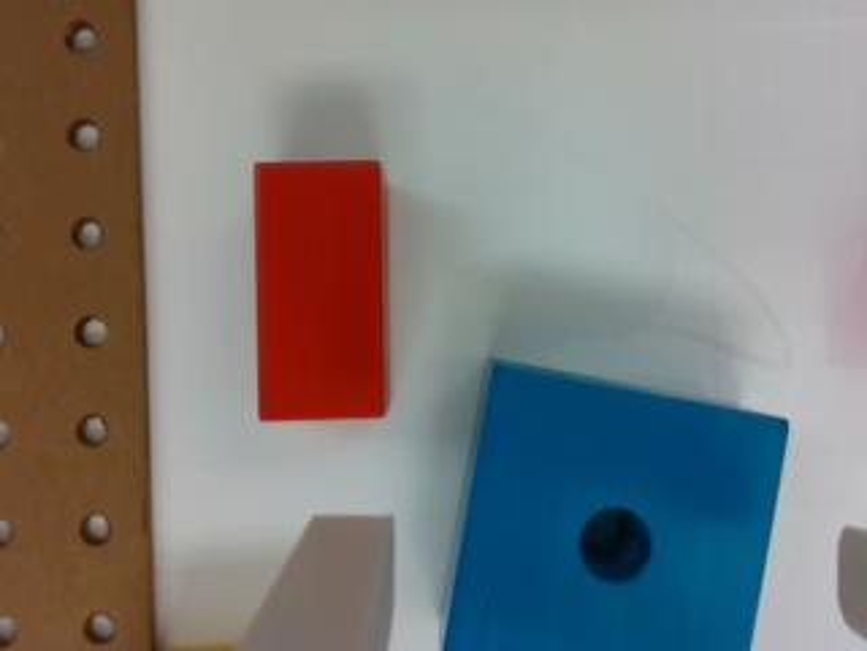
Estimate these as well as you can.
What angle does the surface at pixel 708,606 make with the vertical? 90°
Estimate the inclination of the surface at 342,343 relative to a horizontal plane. 2°
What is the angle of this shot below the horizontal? 89°
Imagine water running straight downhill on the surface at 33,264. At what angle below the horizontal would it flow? 1°
